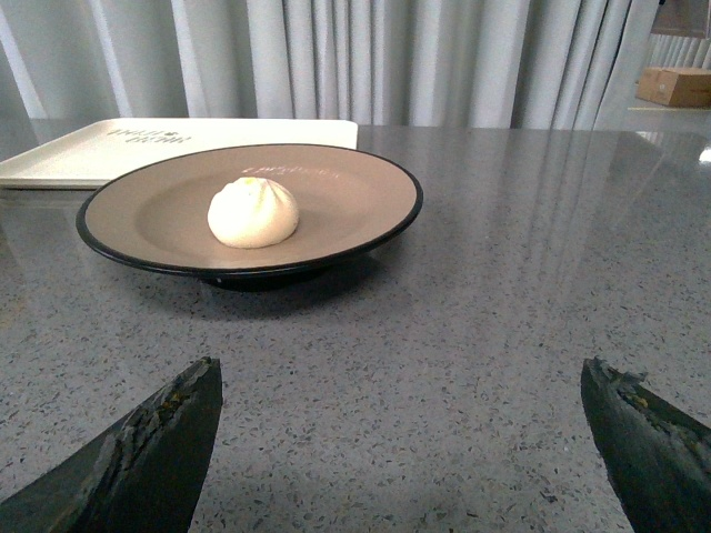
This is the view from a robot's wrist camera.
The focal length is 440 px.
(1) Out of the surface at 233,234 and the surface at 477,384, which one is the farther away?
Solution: Between the surface at 477,384 and the surface at 233,234, the one that lies farther from the camera is the surface at 233,234.
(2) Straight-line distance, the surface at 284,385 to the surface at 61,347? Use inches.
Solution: The direct distance between the surface at 284,385 and the surface at 61,347 works out to 5 inches.
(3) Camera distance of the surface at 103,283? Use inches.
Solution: From the viewpoint of this photo, the surface at 103,283 is 11 inches away.
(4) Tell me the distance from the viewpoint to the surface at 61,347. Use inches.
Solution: Judging by eye, the surface at 61,347 is 9 inches from the camera.
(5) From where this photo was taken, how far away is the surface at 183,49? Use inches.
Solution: The surface at 183,49 sits 26 inches from the camera.
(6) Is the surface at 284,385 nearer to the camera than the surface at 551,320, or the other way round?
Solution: In the depth comparison of the surface at 551,320 and the surface at 284,385, the closer one is the surface at 284,385.
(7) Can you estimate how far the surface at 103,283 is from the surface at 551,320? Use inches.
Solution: From the surface at 551,320 to the surface at 103,283 it is 11 inches.
